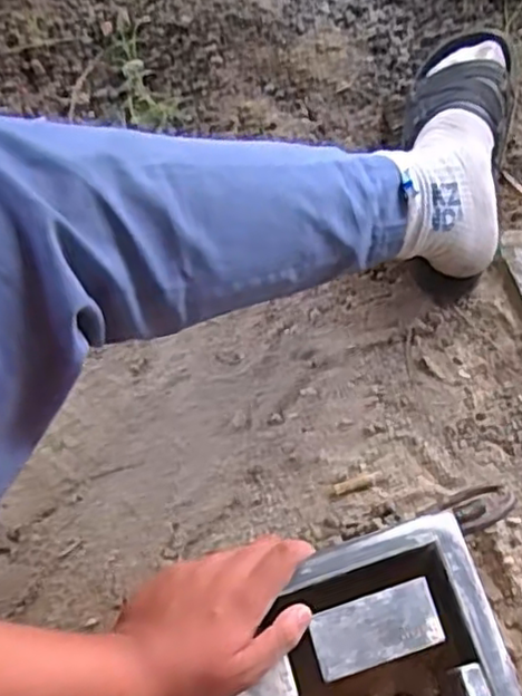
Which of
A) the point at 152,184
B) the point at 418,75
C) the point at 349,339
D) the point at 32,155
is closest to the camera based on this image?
the point at 32,155

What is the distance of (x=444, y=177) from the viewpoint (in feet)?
2.188

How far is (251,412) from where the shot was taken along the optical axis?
73.8cm

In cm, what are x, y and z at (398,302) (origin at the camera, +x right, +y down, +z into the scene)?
(14.6, -4.6, 76.2)

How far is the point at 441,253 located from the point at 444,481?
21.8 centimetres

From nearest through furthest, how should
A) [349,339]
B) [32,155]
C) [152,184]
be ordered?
[32,155] → [152,184] → [349,339]

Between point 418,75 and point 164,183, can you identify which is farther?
point 418,75

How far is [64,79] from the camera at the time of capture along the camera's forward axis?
34.80 inches

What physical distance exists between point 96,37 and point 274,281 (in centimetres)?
46.1

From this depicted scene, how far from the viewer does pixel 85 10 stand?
2.935 ft

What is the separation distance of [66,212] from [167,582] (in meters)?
0.254

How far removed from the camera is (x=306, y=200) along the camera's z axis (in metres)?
0.573

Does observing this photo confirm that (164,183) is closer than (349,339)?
Yes

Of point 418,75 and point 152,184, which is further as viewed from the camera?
point 418,75

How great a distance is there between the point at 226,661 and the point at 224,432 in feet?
0.900

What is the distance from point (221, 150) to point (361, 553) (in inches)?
12.31

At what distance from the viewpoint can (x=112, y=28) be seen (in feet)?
2.890

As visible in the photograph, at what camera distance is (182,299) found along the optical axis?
52.6 cm

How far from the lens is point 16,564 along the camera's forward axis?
2.282ft

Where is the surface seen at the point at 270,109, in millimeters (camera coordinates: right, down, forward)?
(16, -263, 859)

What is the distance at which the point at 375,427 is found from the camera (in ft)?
2.333

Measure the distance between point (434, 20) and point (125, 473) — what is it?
2.038ft

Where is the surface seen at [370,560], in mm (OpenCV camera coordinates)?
(84, 162, 546)
